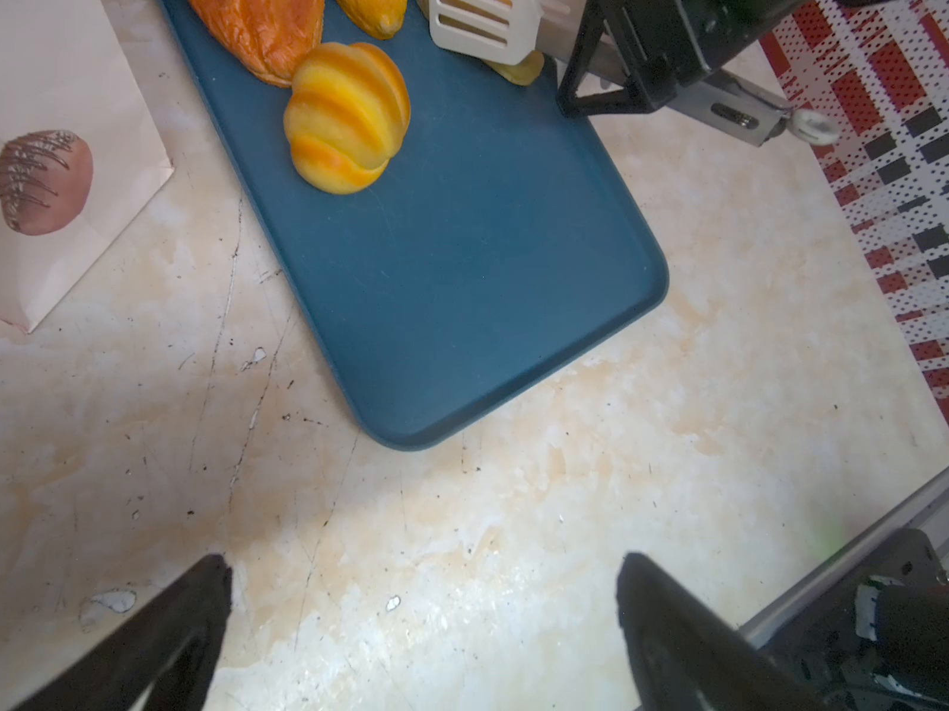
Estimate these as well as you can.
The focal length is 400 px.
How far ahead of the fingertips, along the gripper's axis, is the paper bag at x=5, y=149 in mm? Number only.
101
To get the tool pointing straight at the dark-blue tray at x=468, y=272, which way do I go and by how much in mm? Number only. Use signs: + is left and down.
[-33, -11]
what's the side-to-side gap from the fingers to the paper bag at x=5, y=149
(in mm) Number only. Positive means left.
150
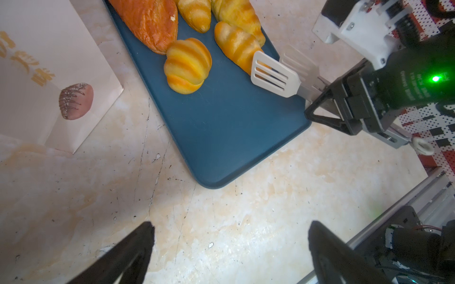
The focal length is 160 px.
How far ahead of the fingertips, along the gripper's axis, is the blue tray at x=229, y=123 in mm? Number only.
201
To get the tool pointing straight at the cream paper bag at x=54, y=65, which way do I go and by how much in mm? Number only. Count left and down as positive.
[157, -79]
